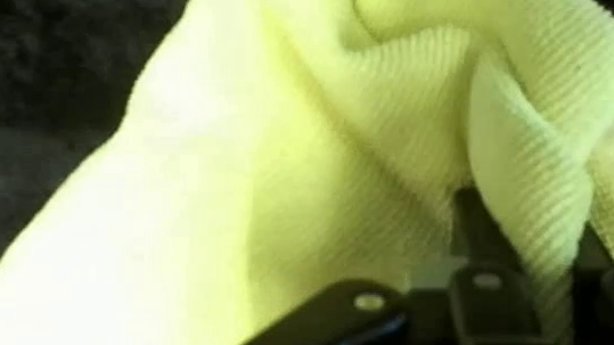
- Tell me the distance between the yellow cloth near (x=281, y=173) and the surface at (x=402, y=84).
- 0.034m
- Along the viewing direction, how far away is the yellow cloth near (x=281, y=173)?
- 0.182m
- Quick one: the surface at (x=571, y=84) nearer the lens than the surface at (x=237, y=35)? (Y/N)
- Y
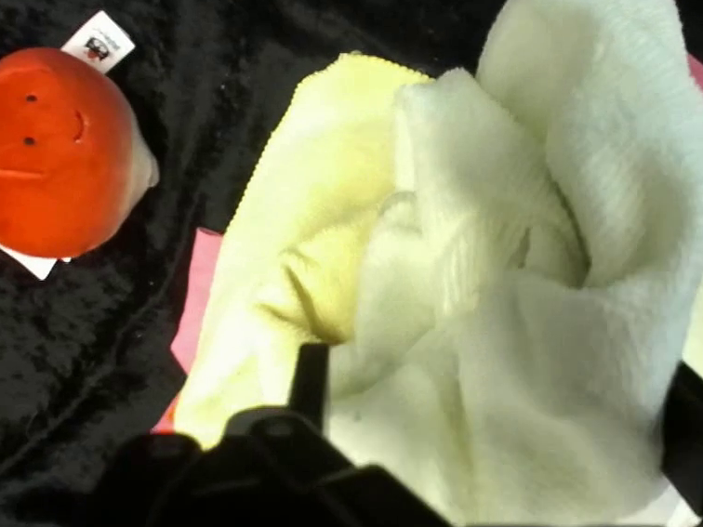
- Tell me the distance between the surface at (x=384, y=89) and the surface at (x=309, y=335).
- 0.113m
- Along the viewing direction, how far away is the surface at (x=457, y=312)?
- 0.163m
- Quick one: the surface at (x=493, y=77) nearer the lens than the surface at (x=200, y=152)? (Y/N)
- Y
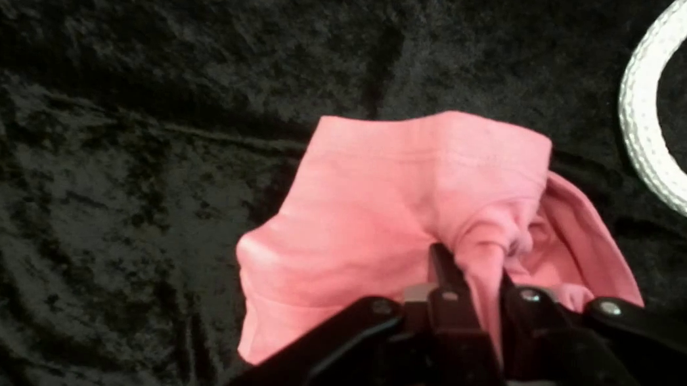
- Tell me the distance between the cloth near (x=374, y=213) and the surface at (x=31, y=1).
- 0.196m
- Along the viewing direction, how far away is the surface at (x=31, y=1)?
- 0.242m
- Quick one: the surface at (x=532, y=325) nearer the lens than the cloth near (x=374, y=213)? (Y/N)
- Y
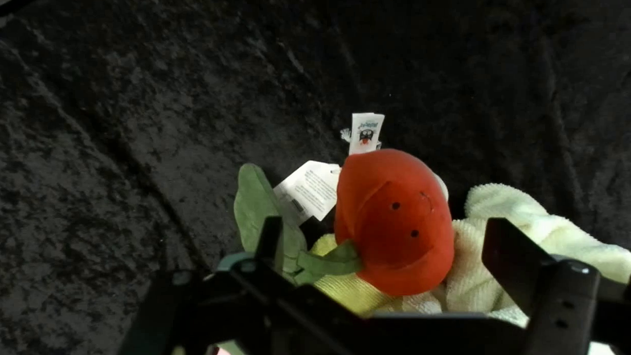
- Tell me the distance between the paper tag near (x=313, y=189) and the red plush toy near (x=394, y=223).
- 0.088m
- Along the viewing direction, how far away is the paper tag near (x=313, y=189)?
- 0.268m
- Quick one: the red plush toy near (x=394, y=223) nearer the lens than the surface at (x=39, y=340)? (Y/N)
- Y
